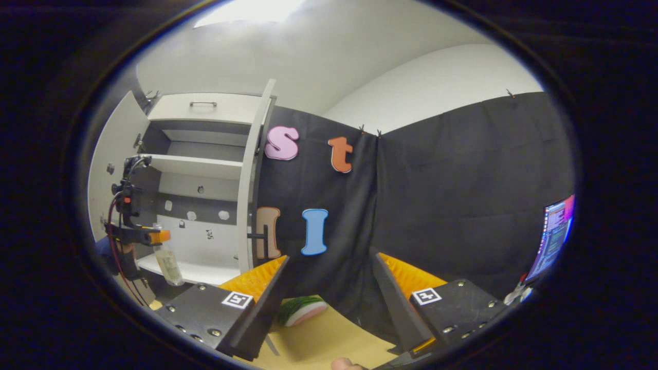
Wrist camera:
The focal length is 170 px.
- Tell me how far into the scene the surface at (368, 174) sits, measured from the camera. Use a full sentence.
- The z-distance from the camera to the surface at (368, 174) is 107.5 cm.
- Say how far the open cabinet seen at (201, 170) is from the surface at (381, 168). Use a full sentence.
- In the real scene, the open cabinet seen at (201, 170) and the surface at (381, 168) are separated by 103.9 cm, point to point.
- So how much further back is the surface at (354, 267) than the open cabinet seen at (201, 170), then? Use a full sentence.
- Relative to the open cabinet seen at (201, 170), the surface at (354, 267) is further back by 49.6 cm.
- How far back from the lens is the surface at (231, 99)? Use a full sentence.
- In this image, the depth of the surface at (231, 99) is roughly 45.6 cm.
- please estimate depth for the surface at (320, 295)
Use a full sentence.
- The photo places the surface at (320, 295) at a depth of 90.6 cm.
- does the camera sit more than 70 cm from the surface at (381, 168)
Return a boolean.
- True
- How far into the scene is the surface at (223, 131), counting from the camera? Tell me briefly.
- The surface at (223, 131) is at a depth of 51.1 cm.
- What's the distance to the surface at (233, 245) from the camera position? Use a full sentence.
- In this image, the depth of the surface at (233, 245) is roughly 68.7 cm.
